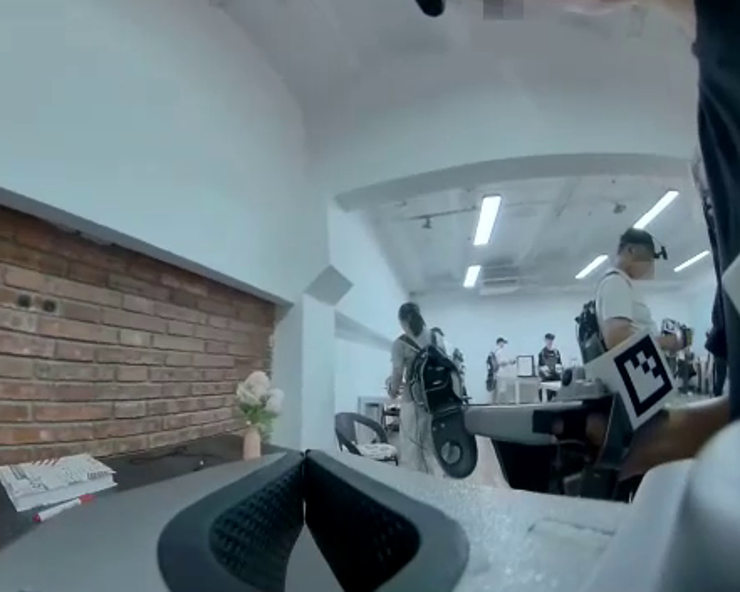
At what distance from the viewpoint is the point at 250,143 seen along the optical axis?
3.596 ft

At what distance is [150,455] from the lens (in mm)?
512

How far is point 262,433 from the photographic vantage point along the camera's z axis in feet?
2.358

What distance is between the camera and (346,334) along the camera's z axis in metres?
2.542

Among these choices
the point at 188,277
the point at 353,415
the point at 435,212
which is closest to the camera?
the point at 188,277

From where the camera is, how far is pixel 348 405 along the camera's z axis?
7.948 ft

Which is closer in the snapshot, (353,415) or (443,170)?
(443,170)

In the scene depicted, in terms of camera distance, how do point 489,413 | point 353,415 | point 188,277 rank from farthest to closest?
point 353,415 → point 188,277 → point 489,413

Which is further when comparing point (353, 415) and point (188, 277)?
point (353, 415)

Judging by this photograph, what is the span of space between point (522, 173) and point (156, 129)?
5.875ft

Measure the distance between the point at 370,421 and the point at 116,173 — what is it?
240.8cm

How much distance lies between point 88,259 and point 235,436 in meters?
0.902

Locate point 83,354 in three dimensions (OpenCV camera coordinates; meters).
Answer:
(-0.787, 0.148, 0.412)

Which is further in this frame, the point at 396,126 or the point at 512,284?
the point at 512,284

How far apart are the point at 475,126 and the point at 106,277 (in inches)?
75.54

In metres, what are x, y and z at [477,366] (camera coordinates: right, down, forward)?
(2.108, 1.308, 4.816)

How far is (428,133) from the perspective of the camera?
1.471 metres

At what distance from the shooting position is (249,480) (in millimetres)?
66

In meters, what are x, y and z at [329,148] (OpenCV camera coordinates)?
(-0.240, -1.042, 1.665)

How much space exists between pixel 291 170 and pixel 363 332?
1769 mm

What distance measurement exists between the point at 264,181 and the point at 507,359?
16.616 ft

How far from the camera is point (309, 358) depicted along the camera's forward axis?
1.326m

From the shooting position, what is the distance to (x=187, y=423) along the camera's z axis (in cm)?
71.8
